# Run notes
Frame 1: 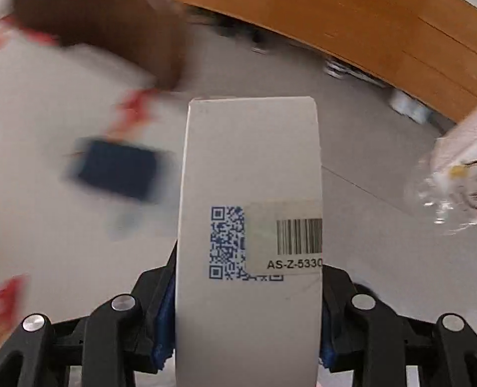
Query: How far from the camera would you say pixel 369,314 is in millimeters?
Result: Depth: 73 mm.
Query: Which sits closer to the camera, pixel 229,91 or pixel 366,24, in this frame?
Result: Closer: pixel 366,24
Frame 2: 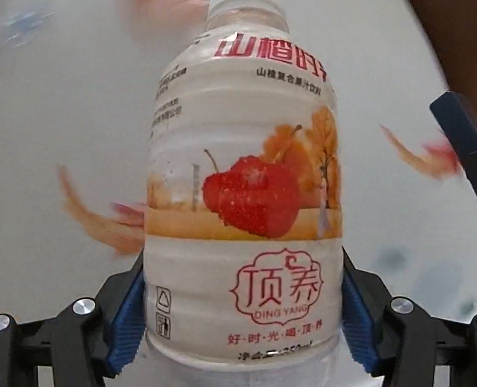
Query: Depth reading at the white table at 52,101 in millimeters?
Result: It's 175 mm away.
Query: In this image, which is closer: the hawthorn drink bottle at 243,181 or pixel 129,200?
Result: Pretty sure it's the hawthorn drink bottle at 243,181.
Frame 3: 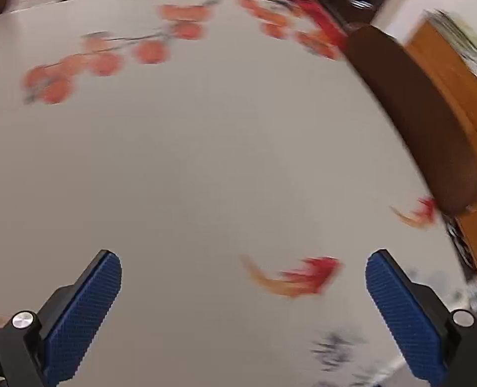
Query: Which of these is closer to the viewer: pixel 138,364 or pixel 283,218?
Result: Pixel 138,364 is nearer.
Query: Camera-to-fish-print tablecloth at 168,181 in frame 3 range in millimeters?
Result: The fish-print tablecloth at 168,181 in frame 3 sits about 354 mm away.
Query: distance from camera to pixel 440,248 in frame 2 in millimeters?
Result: Depth: 220 mm.
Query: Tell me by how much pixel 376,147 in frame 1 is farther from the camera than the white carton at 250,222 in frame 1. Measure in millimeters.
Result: My estimate is 1099 mm.
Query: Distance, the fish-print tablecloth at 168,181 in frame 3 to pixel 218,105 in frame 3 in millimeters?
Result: My estimate is 143 mm.
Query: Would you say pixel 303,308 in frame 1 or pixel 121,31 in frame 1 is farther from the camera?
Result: Pixel 121,31 in frame 1 is more distant.
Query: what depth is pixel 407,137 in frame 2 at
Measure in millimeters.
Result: I'd say 229 mm.
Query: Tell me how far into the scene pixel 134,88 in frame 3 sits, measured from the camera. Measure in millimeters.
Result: I'd estimate 404 mm.
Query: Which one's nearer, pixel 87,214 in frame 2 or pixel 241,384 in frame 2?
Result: Pixel 241,384 in frame 2 is nearer.
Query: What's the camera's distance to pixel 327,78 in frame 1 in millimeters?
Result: Depth: 1352 mm.
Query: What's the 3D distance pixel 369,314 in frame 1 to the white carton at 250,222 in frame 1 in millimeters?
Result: I'd say 42 mm.
